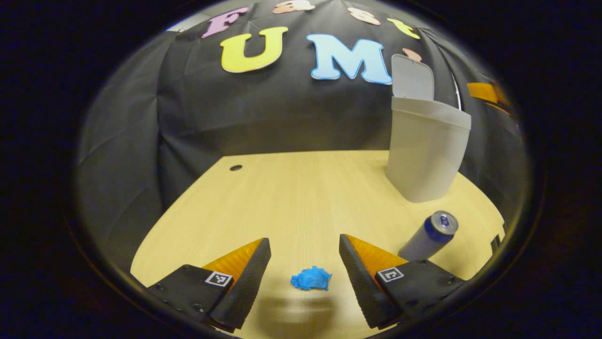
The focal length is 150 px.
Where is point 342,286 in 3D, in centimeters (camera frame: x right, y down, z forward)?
(6.8, 20.2, 17.1)

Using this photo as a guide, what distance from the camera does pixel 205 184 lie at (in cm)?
49.5

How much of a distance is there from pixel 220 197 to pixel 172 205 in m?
0.206

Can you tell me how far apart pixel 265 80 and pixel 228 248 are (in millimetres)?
692

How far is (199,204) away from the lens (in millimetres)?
386

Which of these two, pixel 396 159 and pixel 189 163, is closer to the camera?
pixel 396 159

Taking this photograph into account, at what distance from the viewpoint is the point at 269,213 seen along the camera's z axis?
1.165ft

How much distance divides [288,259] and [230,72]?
0.807m

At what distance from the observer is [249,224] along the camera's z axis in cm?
32.0

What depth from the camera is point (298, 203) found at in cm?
38.4

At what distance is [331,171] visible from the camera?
536mm

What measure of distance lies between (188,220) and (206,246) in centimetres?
13.2

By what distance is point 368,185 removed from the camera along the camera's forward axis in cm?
43.8

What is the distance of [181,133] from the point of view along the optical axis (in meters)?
0.636

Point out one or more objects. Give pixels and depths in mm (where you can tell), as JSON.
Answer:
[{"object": "pop can", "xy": [430, 235]}, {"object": "crumpled paper", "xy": [311, 278]}, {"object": "bench", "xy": [301, 197], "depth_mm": 405}]

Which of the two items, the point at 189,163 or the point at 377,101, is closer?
the point at 377,101

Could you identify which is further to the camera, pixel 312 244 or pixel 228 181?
pixel 228 181

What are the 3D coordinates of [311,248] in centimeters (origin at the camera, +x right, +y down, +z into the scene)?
(2.3, 15.9, 25.4)
